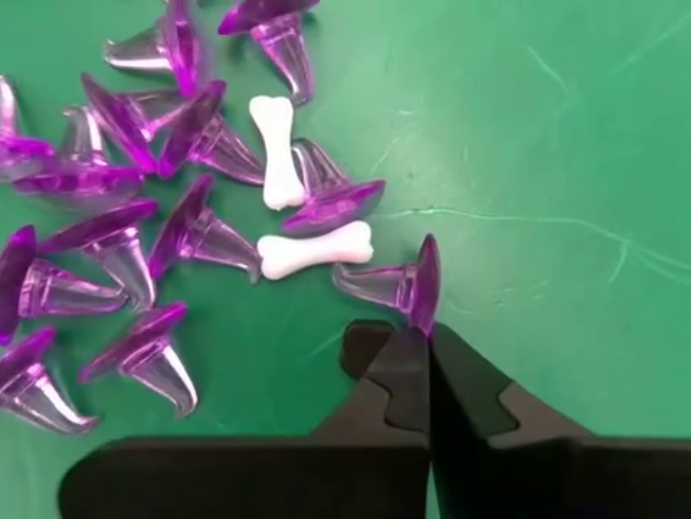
Roughly how far is pixel 41,136 from pixel 343,136 in the actual scene?
Answer: About 6.0 centimetres.
What depth would a depth sensor at the camera report for pixel 439,166?
Answer: About 10.1 centimetres.
Estimate the distance from the camera to pixel 343,136.
Answer: About 9.9 centimetres.
Using depth, how far is pixel 197,241 from pixel 534,268?
Answer: About 7.3 centimetres.
For this image, determine the depth of pixel 125,186.
Answer: About 9.7 centimetres.
